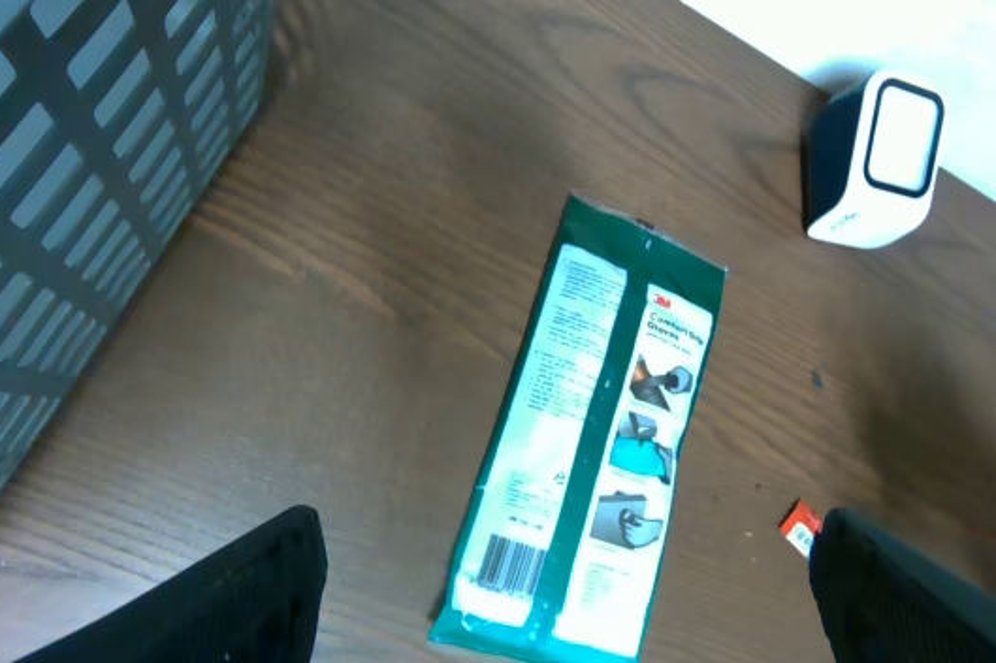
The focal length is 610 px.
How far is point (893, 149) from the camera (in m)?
0.47
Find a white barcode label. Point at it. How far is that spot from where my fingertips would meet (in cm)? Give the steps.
Where the fingertips would meet: at (558, 541), depth: about 9.5 cm
White barcode label: at (511, 567), depth: about 36.6 cm
Ahead = object depth - fingertip depth = 36.6 - 9.5 = 27.1 cm
Right of the fingertips: about -3.1 cm
Down from the fingertips: about 11.2 cm
Distance = sqrt(ahead^2 + right^2 + down^2) = sqrt(27.1^2 + (-3.1)^2 + 11.2^2) = 29.5 cm
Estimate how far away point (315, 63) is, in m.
0.39
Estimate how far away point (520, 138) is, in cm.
43.7
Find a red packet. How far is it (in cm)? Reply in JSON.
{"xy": [799, 528], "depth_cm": 46.1}
